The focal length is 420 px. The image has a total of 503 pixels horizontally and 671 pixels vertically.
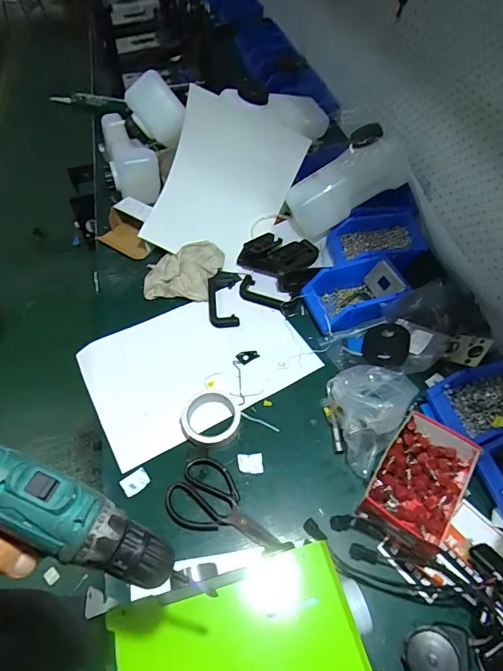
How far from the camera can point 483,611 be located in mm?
525

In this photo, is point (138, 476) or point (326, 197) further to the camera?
point (326, 197)

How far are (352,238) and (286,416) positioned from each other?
44.7 centimetres

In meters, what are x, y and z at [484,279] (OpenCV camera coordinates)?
(0.449, -0.107, 0.806)

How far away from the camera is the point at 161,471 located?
0.662 metres

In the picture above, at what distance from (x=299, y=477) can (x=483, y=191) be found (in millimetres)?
614

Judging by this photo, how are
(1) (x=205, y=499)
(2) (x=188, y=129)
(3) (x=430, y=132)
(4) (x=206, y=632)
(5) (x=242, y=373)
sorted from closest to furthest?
1. (4) (x=206, y=632)
2. (1) (x=205, y=499)
3. (5) (x=242, y=373)
4. (3) (x=430, y=132)
5. (2) (x=188, y=129)

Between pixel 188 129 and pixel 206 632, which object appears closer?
pixel 206 632

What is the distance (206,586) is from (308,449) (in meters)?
0.290

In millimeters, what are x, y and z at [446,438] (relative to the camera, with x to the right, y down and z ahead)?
(304, 161, 654)

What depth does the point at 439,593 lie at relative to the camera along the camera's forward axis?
558 millimetres

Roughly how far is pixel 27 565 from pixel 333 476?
0.452 metres

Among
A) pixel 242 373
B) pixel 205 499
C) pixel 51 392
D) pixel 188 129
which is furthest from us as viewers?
pixel 51 392

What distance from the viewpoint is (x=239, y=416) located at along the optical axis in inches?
27.63

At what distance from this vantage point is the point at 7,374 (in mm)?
1651

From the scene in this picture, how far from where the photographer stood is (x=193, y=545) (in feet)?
1.963

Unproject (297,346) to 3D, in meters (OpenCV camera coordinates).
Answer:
(0.089, 0.021, 0.806)

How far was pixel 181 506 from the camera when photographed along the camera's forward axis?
63.1 centimetres

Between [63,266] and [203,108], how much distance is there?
126.6 centimetres

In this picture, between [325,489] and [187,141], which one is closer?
[325,489]

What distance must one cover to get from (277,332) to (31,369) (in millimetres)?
1260

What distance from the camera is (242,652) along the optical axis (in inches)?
16.44

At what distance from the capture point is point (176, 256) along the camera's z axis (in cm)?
90.9
